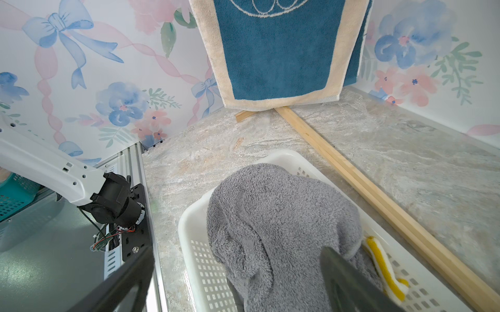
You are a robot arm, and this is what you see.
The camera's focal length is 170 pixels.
TCP approach distance the yellow-and-white striped towel at 383,267 (m)	0.070
sideways and up-down fingertip shift to the yellow-and-white striped towel at 383,267 (m; use signs: + is right and down)	(0.172, 0.116)
the grey towel at 270,216 lateral offset from jaws (m; positive means right)	0.036
the grey towel at 270,216 camera distance (m)	0.214
